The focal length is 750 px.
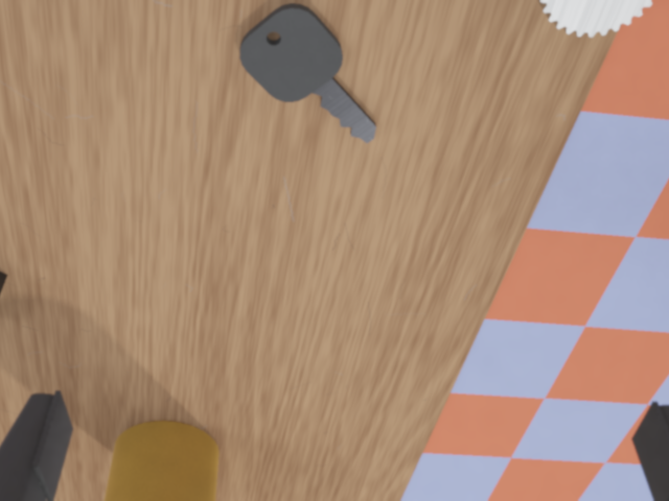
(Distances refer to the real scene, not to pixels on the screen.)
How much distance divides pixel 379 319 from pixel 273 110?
0.100 meters

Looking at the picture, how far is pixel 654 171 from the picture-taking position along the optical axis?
0.246 m

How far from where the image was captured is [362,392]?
0.315 meters

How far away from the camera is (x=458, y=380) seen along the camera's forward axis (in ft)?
1.035

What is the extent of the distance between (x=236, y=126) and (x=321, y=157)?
0.028 m

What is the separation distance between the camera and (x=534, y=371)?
313 millimetres

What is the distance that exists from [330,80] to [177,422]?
177 mm

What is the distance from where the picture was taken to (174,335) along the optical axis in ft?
0.936

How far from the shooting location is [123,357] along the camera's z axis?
0.293 metres

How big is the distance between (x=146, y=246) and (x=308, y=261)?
56 millimetres

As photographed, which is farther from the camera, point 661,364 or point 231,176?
point 661,364

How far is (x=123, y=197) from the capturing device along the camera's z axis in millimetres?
239

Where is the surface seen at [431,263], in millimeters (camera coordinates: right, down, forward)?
(34, 5, 266)

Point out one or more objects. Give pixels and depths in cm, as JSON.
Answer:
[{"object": "key", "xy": [302, 65], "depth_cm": 20.7}]

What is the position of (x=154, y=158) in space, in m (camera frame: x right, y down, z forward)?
(-0.056, -0.029, 0.229)

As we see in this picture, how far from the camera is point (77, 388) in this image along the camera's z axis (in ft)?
1.000
